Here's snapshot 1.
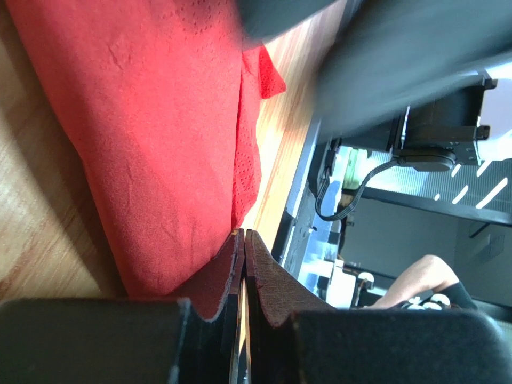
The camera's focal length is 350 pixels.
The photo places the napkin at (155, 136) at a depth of 78 mm.
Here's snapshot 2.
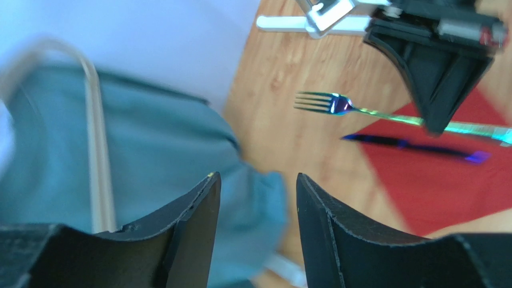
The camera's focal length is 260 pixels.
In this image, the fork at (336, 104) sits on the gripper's right.
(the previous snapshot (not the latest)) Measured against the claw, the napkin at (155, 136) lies left.
